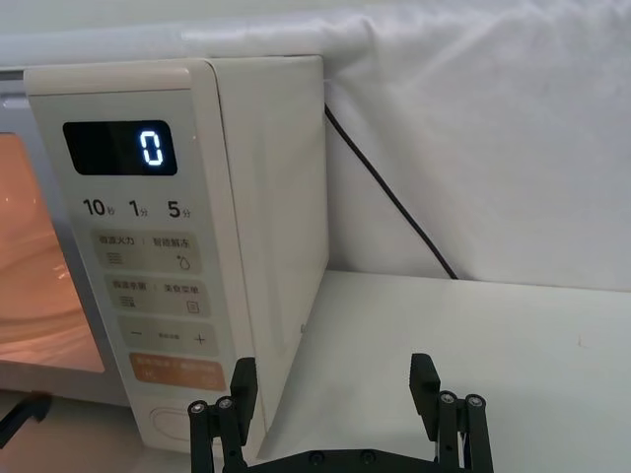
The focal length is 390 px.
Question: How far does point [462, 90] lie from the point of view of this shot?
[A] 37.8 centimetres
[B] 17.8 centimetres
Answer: A

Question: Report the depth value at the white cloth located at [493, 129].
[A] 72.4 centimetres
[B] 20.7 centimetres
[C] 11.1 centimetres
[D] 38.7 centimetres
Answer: D

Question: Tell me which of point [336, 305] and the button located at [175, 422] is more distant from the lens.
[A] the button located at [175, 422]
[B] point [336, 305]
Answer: B

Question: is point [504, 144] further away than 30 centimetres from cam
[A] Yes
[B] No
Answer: A

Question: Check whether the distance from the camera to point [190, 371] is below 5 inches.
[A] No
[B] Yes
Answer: A

